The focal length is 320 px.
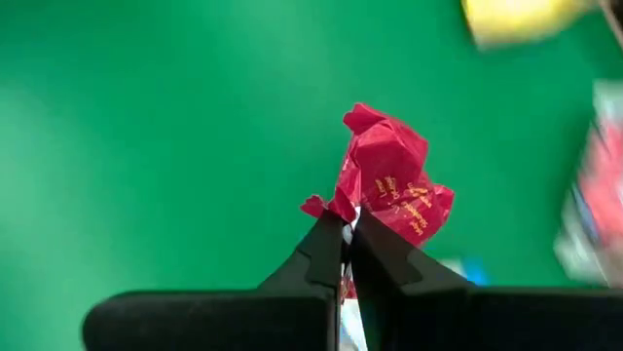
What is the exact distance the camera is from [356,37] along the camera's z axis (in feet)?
0.633

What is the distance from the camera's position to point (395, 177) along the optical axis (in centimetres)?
11.5

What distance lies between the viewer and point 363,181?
4.35 inches

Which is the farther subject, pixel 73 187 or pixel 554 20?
pixel 73 187

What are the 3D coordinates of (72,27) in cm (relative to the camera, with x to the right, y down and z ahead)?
(-16.1, -9.8, 21.2)

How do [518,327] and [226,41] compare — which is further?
[226,41]

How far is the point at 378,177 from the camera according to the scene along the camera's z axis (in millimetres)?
112

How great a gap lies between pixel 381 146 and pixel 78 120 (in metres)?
0.208

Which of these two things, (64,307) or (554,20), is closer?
(554,20)

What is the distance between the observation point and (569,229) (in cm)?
17.6

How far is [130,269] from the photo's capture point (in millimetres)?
205

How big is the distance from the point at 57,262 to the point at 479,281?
0.883 feet

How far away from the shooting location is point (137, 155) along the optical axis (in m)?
0.205

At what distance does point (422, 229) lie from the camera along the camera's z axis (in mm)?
120

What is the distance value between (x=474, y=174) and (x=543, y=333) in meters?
0.167

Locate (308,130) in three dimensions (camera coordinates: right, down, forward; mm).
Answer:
(-1, -27, 195)

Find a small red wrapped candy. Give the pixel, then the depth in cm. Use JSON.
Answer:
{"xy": [391, 183], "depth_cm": 11.5}

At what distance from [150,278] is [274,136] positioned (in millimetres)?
122
